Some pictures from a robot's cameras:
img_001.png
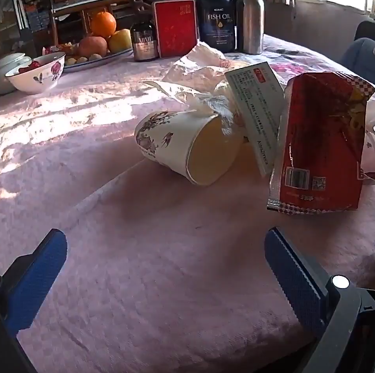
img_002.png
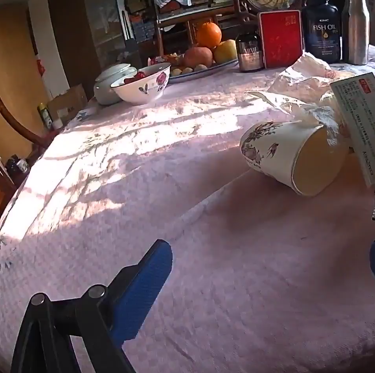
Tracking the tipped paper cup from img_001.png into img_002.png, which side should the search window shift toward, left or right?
Right
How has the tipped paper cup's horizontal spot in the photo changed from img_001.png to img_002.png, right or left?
Right
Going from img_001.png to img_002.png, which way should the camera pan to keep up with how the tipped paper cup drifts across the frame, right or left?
Right
